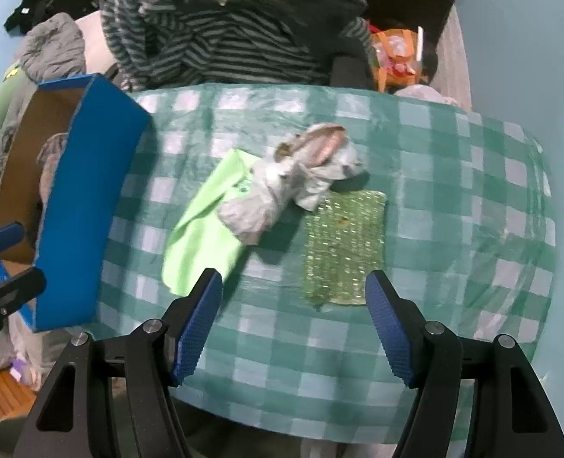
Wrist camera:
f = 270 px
* **dist the grey rabbit toy @ (291, 183) to the light green cloth @ (200, 226):** 11.1 centimetres
* **the sequined green pouch @ (345, 248) depth (from camera):** 23.4 centimetres
* **viewer distance to the checked tablecloth @ (455, 170):** 23.0 centimetres
* **spatial distance the checked tablecloth @ (455, 170) to the surface at (170, 329):** 28.0 centimetres
* **the surface at (333, 321)–the surface at (201, 143) distance:** 23.8 centimetres
* **range to the grey rabbit toy @ (291, 183):** 22.7 centimetres
